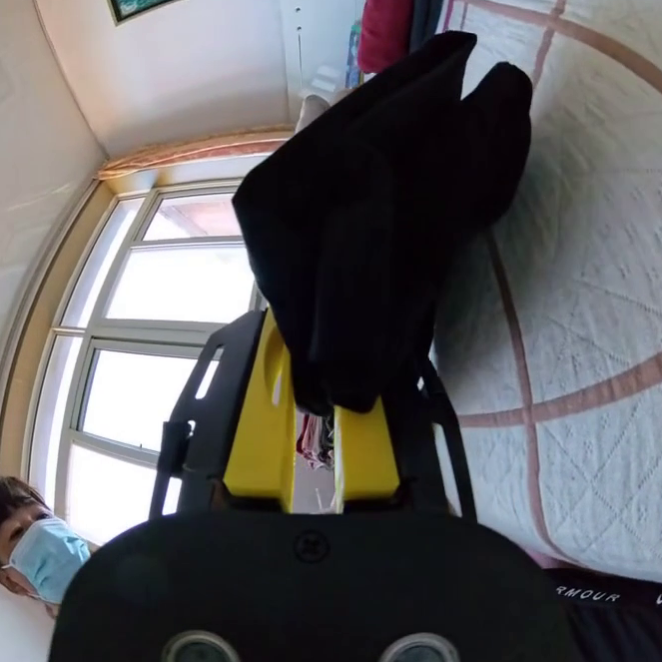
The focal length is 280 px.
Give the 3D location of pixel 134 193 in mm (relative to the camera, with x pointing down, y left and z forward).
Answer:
(-1322, 1839, 2060)

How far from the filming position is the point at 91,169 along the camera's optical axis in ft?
5.628

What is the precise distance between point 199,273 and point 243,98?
1.328 meters

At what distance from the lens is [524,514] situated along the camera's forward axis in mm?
151

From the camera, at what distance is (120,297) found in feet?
5.183

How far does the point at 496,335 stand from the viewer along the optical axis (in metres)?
0.194

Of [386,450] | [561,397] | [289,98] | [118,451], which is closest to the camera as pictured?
[386,450]

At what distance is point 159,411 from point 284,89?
2242 mm

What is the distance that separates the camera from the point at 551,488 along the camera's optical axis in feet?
0.414

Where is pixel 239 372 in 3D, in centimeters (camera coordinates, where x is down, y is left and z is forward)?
(1.3, 2.9, 8.4)

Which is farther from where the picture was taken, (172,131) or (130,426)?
(172,131)

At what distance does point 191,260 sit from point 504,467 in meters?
1.961

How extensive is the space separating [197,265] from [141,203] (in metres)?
1.194

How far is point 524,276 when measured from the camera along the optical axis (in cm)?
16.1

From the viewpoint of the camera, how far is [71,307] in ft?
5.109

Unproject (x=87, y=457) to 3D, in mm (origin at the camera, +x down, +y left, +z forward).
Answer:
(753, 1458, 1173)

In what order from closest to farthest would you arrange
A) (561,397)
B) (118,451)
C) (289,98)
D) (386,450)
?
(386,450) → (561,397) → (118,451) → (289,98)

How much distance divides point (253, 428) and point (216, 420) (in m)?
0.011

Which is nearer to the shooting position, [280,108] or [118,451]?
[118,451]

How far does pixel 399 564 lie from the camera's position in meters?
0.041

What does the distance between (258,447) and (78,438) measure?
194.9 centimetres

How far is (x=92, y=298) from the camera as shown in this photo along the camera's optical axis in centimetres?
161.8

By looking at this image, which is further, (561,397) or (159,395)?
(159,395)
